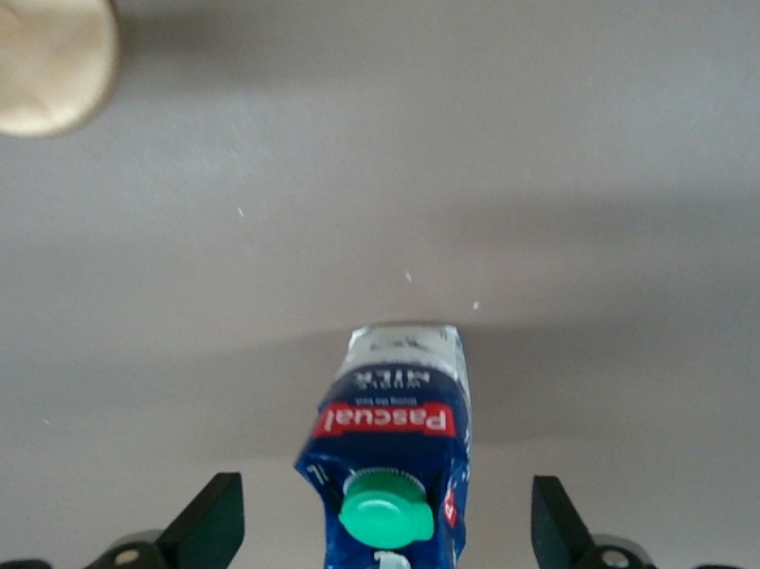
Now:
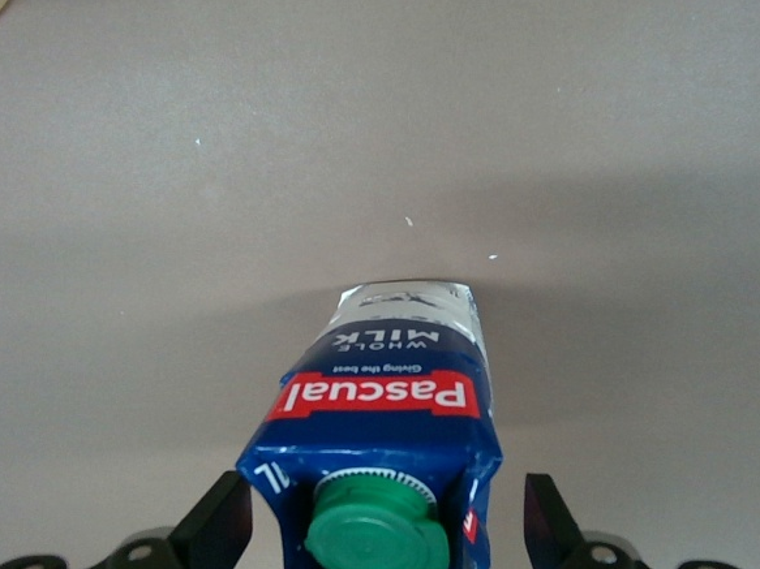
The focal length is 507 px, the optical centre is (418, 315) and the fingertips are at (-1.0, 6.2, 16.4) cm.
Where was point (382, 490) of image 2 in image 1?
[390, 482]
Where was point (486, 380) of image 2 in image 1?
[464, 408]
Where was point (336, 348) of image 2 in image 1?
[357, 386]
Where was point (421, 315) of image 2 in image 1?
[417, 359]
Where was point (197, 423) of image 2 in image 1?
[229, 437]
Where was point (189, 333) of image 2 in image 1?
[226, 364]
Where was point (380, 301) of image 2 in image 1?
[385, 346]
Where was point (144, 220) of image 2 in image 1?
[194, 272]
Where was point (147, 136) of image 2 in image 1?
[201, 206]
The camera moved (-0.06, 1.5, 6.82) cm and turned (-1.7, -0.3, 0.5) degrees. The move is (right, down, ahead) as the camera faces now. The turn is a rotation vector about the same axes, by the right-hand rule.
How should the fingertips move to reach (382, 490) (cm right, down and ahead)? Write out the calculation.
In image 1: (390, 482)
Lens distortion: small
Corrected for the turn = (390, 482) rotated by (1.7, 0.3, -0.5) degrees = (394, 466)
Parallax in y = 466 − 490 = -24 px
Pixels from centre = 466 − 315 = 151 px
Depth = (focal length × move down − pixels from centre × move ahead) / parallax = (507 × 1.5 − 151 × 6.82) / (-24) = (760.5 − 1029.82) / (-24) = -269.32 / (-24) = 11.2 cm
Right of the camera = (x − centre x) × depth / focal length = (382 − 418) × 11.2 / 507 = -0.8 cm
Down from the camera = (y − centre y) × depth / focal length = (490 − 315) × 11.2 / 507 = 3.9 cm
From the fingertips = (right, down, depth) − fingertips = (-0.8, 3.9, 11.2) − (-1.0, 6.2, 16.4) = (0.2, -2.3, -5.2) cm
If I closed now, would that point be between the fingertips? no
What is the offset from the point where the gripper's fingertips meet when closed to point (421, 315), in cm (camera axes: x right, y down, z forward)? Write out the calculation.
In image 1: (417, 359)
Lens distortion: small
Corrected for the turn = (417, 359) rotated by (1.7, 0.3, -0.5) degrees = (420, 344)
Parallax in y = 344 − 315 = 29 px
Pixels from centre = 344 − 315 = 29 px
Depth = (focal length × move down − pixels from centre × move ahead) / parallax = (507 × 1.5 − 29 × 6.82) / 29 = (760.5 − 197.78) / 29 = 562.72 / 29 = 19.4 cm
Right of the camera = (x − centre x) × depth / focal length = (421 − 418) × 19.4 / 507 = 0.1 cm
Down from the camera = (y − centre y) × depth / focal length = (315 − 315) × 19.4 / 507 = 0.0 cm
From the fingertips = (right, down, depth) − fingertips = (0.1, 0.0, 19.4) − (-1.0, 6.2, 16.4) = (1.1, -6.2, 3.0) cm
If I closed now, would that point be between the fingertips? no
